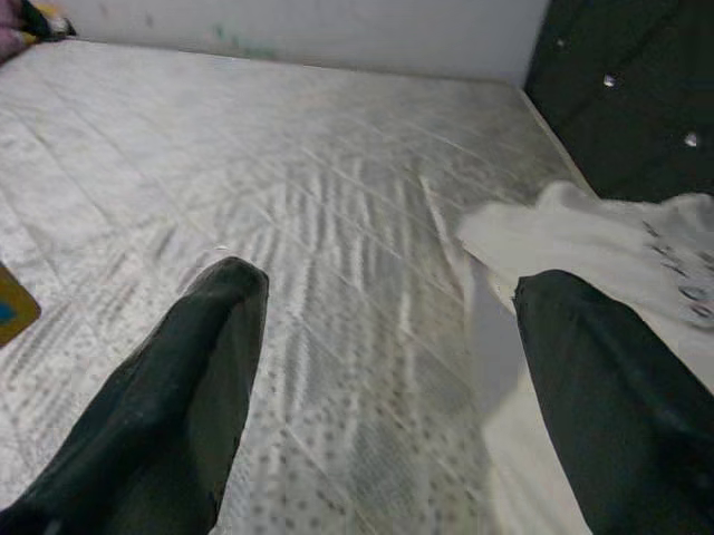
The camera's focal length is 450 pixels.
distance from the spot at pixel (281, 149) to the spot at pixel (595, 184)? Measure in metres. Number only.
0.601
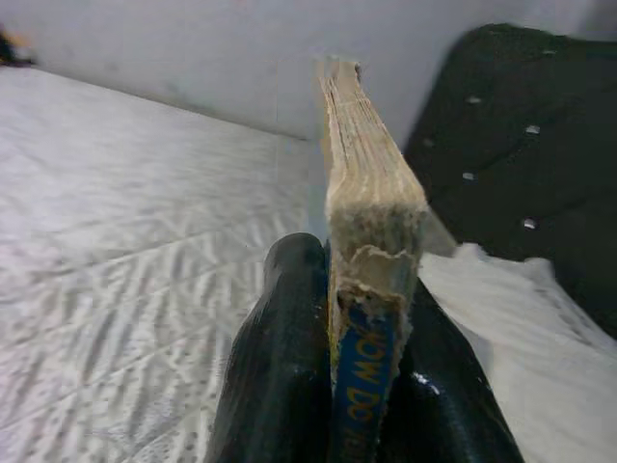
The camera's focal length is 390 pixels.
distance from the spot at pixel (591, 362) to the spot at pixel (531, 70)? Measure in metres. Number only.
0.728
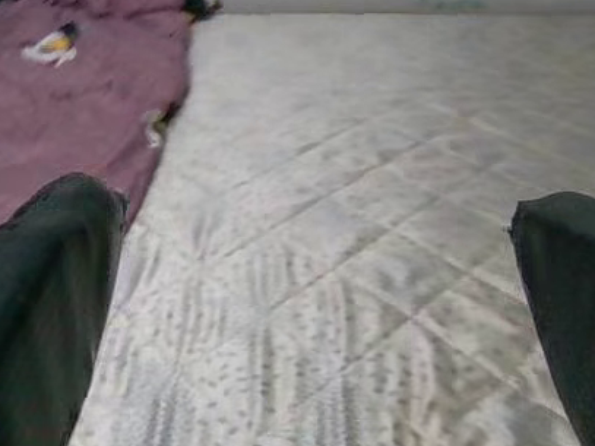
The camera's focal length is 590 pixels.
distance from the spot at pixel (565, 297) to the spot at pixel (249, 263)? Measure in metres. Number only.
0.548
